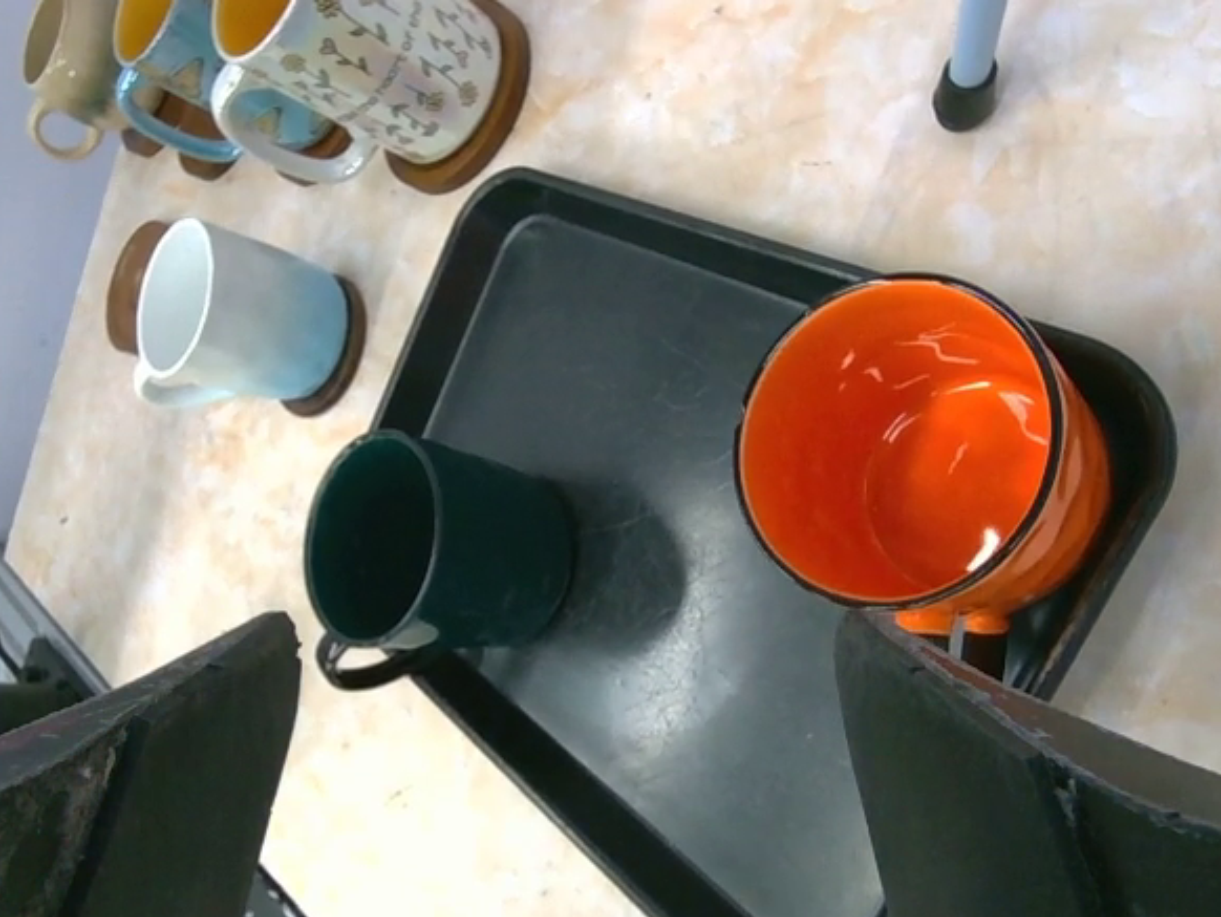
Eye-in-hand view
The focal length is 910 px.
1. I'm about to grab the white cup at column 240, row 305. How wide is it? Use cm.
12.0 cm
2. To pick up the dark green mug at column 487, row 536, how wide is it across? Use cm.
11.7 cm
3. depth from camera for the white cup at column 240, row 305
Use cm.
48.0 cm
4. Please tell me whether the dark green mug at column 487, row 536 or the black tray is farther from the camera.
the black tray
